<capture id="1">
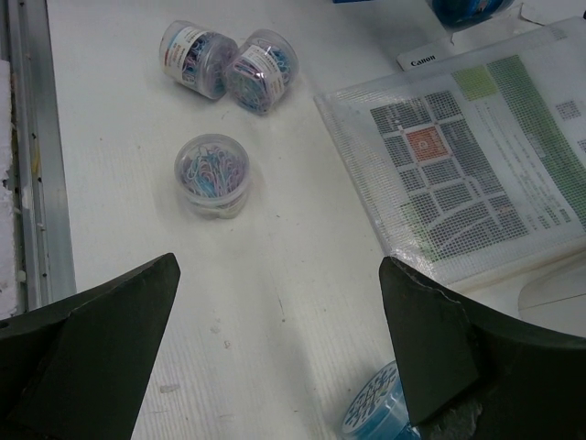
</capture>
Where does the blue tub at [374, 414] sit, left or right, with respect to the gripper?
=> To grasp the blue tub at [374, 414], the jaws have to slide right.
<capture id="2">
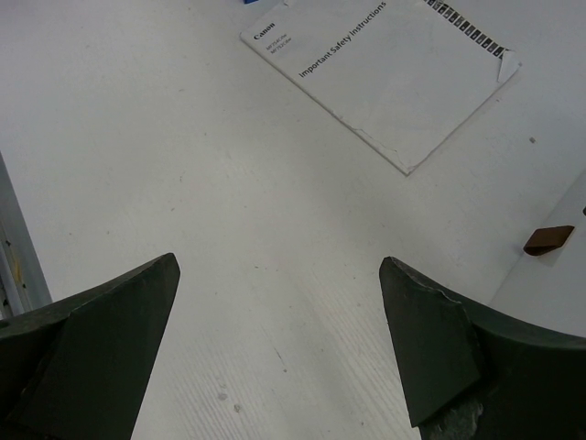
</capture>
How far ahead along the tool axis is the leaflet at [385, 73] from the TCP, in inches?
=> In the pointing direction, the distance still to close between the jaws and the leaflet at [385, 73] is 11.6 inches.
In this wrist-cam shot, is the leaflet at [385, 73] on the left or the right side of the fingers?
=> In this image, the leaflet at [385, 73] sits on the gripper's right.
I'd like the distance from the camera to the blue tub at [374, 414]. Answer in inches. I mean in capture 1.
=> The blue tub at [374, 414] lies at roughly 8.4 inches from the camera.
